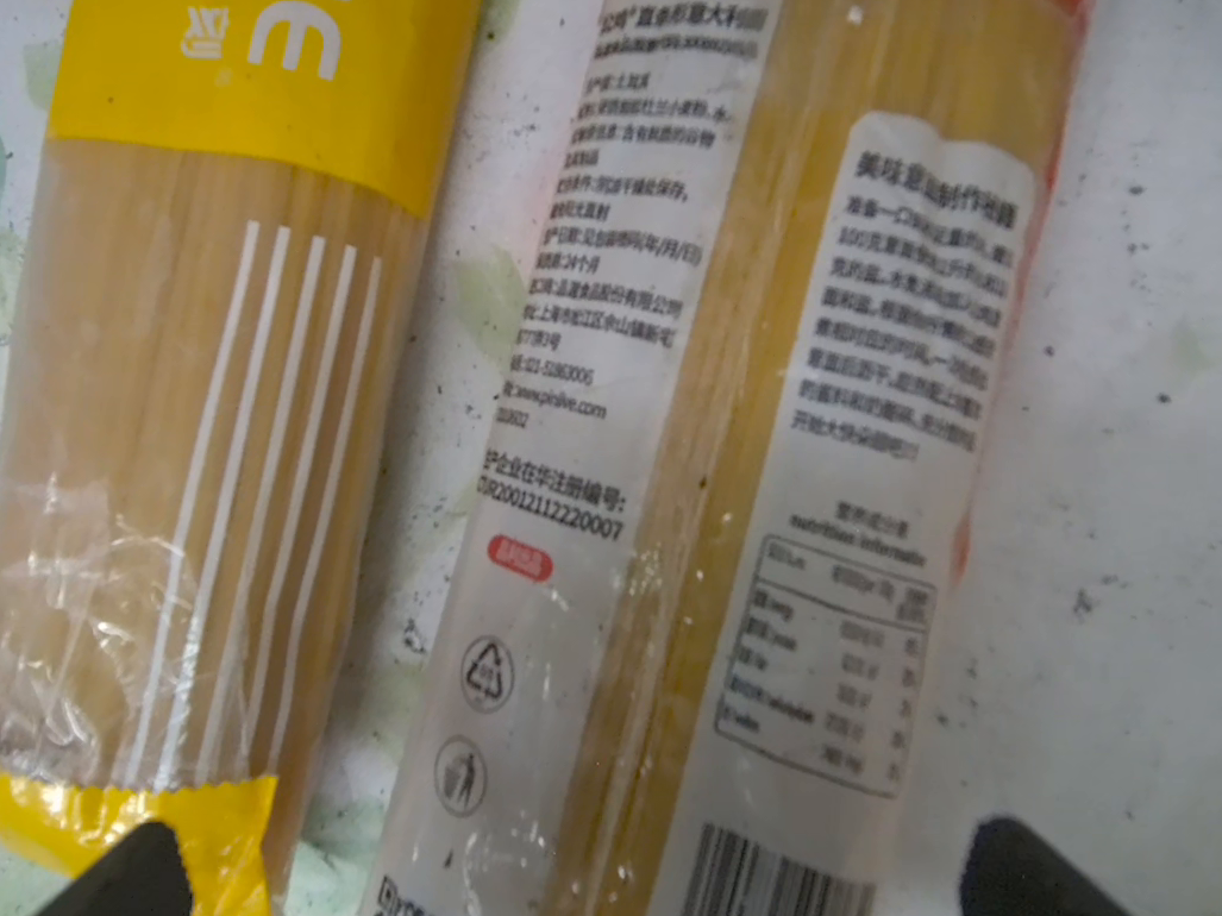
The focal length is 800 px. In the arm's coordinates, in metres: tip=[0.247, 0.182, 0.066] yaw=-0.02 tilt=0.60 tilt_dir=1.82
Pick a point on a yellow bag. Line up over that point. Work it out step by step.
Yellow bag: pixel (220, 274)
Spot straight below the gripper: (597, 787)
Gap right in the picture ≈ -0.066 m
Gap up in the picture ≈ 0.077 m
Picture right, in the arm's axes = (cos(yaw), sin(yaw)) = (cos(-0.02), sin(-0.02)) = (1.000, -0.020)
Picture up, in the arm's axes = (-sin(yaw), cos(yaw)) = (0.020, 1.000)
Move = gap right * picture right + gap up * picture up = -0.066 * (1.000, -0.020) + 0.077 * (0.020, 1.000) = (-0.064, 0.078) m
New position = tip + move = (0.247, 0.182) + (-0.064, 0.078) = (0.183, 0.260) m
Distance to move = sqrt((-0.064)^2 + 0.078^2) = 0.101 m
Lined up to begin with (within 0.02 m)? 0.101 >= 0.02, so no
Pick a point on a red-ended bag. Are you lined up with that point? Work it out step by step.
Red-ended bag: pixel (791, 345)
Spot straight below the gripper: (597, 787)
Gap right in the picture ≈ 0.030 m
Gap up in the picture ≈ 0.062 m
Picture right, in the arm's axes = (cos(yaw), sin(yaw)) = (cos(-0.02), sin(-0.02)) = (1.000, -0.020)
Picture up, in the arm's axes = (-sin(yaw), cos(yaw)) = (0.020, 1.000)
Move = gap right * picture right + gap up * picture up = 0.030 * (1.000, -0.020) + 0.062 * (0.020, 1.000) = (0.031, 0.061) m
New position = tip + move = (0.247, 0.182) + (0.031, 0.061) = (0.278, 0.243) m
Distance to move = sqrt(0.031^2 + 0.061^2) = 0.068 m
Lined up (within 0.02 m)? 0.068 >= 0.02, so no
